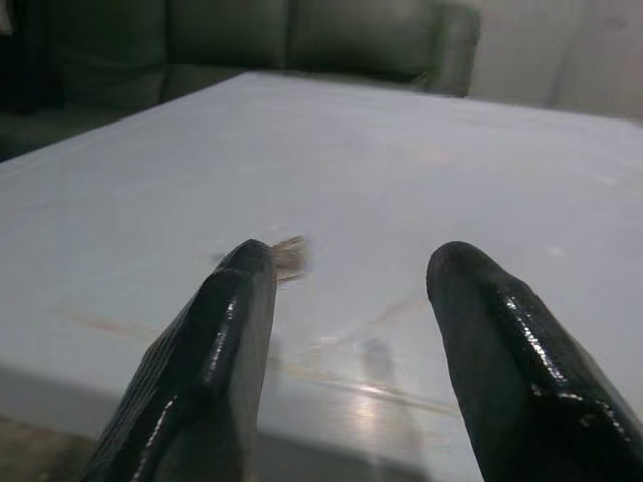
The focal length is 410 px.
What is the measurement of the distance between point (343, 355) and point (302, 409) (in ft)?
0.120

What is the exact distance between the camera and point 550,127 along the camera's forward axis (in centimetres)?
88.8

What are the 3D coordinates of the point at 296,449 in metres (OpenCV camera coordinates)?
(-0.010, 0.088, 0.169)

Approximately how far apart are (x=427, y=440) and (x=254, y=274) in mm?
127

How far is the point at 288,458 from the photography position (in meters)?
0.171

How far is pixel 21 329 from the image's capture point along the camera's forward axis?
0.198 m

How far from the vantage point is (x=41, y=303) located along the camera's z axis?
0.214 meters

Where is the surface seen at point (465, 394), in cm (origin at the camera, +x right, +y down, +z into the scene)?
(2.8, 3.1, 8.0)

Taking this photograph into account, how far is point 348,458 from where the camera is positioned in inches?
6.55

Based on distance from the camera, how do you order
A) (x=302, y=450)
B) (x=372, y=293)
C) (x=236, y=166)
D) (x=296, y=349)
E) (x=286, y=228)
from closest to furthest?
1. (x=302, y=450)
2. (x=296, y=349)
3. (x=372, y=293)
4. (x=286, y=228)
5. (x=236, y=166)

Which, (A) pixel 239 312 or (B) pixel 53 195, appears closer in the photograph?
(A) pixel 239 312

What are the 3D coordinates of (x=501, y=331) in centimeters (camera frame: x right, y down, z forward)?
(3.0, 1.6, 6.8)

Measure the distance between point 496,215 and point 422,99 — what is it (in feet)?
2.049

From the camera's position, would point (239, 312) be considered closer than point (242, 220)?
Yes

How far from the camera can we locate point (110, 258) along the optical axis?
0.836 feet

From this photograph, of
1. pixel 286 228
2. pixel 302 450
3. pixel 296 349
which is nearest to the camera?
pixel 302 450

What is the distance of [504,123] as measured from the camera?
2.894 feet

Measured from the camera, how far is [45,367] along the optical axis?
183 mm

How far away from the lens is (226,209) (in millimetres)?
325

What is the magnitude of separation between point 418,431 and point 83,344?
158 mm

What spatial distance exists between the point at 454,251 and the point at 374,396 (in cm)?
11.1

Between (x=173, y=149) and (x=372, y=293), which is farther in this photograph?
(x=173, y=149)

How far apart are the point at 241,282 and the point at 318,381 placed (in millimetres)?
126
